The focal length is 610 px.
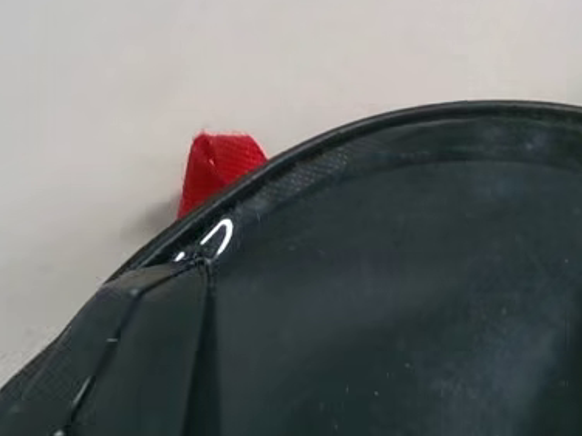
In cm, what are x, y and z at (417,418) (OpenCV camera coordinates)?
(1.9, 3.1, 9.2)

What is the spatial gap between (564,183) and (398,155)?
34 mm

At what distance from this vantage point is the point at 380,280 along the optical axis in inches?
4.21

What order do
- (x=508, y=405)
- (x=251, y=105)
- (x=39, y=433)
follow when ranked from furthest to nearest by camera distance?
1. (x=251, y=105)
2. (x=508, y=405)
3. (x=39, y=433)

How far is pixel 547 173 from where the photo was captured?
119 mm

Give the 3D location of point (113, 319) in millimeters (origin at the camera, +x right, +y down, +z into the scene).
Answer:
(-20, 12, 73)

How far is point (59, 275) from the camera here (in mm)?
126

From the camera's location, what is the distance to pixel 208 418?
0.298 ft

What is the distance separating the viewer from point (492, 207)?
0.377 ft

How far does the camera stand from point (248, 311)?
0.344 feet

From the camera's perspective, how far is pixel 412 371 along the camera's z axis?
0.316 feet

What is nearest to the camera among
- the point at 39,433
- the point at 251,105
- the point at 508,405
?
the point at 39,433

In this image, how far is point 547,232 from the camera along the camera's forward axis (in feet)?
0.363

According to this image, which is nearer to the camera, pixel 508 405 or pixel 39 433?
pixel 39 433

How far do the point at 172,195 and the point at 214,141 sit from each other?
15 mm

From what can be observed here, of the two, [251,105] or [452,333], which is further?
[251,105]

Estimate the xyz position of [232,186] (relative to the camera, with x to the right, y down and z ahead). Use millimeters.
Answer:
(-11, -6, 117)

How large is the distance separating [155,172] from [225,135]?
18 millimetres

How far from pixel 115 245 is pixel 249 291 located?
3.9cm

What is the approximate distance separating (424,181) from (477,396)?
44 millimetres

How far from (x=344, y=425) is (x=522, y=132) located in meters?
0.071

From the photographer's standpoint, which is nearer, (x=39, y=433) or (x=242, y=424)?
(x=39, y=433)

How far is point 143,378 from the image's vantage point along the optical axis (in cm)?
7.2
